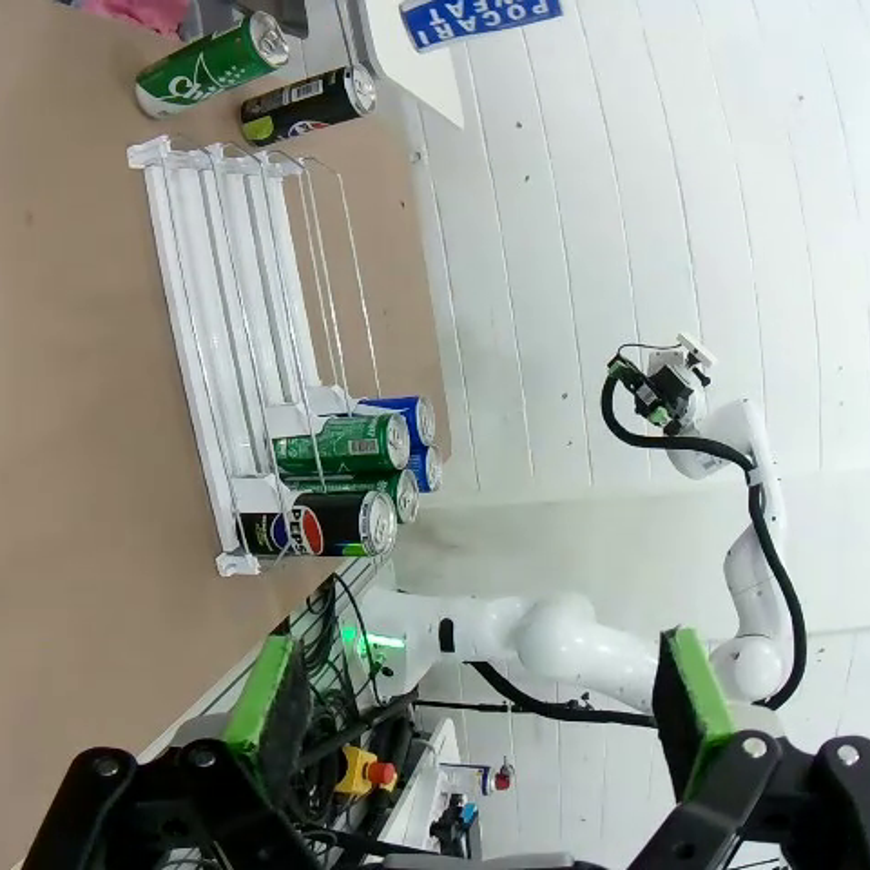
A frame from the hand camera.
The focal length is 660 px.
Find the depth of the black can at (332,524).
530 mm
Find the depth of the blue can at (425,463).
659 mm
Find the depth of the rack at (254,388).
621 mm
